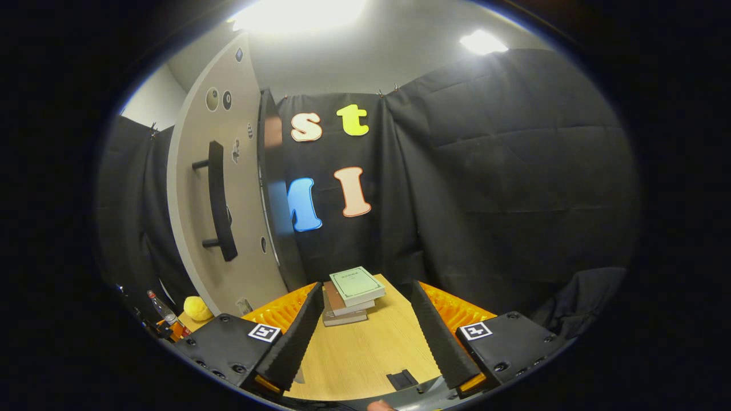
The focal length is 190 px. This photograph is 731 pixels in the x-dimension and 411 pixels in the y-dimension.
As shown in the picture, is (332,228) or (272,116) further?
(332,228)

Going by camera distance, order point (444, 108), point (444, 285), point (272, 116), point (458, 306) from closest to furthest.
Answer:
point (458, 306) → point (272, 116) → point (444, 108) → point (444, 285)

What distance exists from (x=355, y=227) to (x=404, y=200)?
1.064 ft

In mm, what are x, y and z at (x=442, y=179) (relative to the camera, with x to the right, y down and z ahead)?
(368, -166, 819)

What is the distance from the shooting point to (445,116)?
724 millimetres

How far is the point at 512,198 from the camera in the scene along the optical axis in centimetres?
55.9

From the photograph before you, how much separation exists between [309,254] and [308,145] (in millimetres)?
686

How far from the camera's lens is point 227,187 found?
220 millimetres

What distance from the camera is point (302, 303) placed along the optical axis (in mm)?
110

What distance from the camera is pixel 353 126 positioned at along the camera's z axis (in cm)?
103.2

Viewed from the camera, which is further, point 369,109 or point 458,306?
point 369,109

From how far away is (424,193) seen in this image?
2.951 ft

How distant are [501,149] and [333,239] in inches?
37.42

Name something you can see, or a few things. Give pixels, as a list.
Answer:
- door [193, 228]

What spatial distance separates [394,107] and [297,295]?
4.082 ft

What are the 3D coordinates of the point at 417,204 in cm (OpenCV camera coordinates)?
(26.7, -3.0, 94.0)

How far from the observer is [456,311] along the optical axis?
0.092m

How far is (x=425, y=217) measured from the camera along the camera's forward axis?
2.987ft
